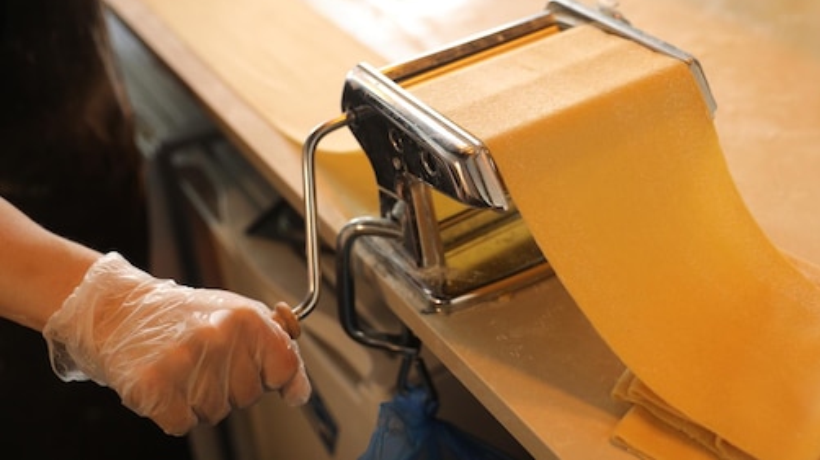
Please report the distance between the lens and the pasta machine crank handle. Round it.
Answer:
Approx. 98 cm.
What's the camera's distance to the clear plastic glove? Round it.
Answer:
Approx. 86 cm.
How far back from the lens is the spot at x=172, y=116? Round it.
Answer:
Approx. 152 cm.
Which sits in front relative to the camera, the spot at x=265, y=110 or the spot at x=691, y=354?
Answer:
The spot at x=691, y=354.
